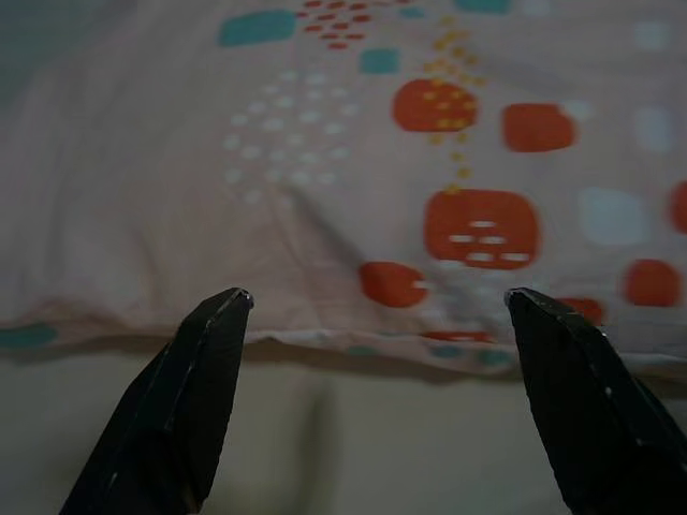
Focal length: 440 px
### How distant is the point at (354, 266) from the point at (174, 347), in cm? Answer in a sentence.
My estimate is 11.3 centimeters.

### Verify: the point at (28, 496) has smaller depth from the camera than the point at (174, 347). Write 1 for yes and 0 for no.
0

### please estimate depth for the point at (356, 409)
Measure in cm. Answer in a sentence.
The depth is 24.0 centimeters.

### Let me know the depth of the point at (271, 178). Measure in cm. Answer in a sentence.
Its depth is about 18.4 centimeters.

### Give me the depth of the point at (581, 19). Measure in cm. Tell me briefly.
Depth: 21.2 centimeters.

### Give the depth of the point at (354, 266) relative to the camera. Measure in cm. Tell me briefly.
18.6 centimeters.

### Camera distance of the point at (119, 268), in cm? Tell me briefly.
Somewhere near 19.6 centimeters.

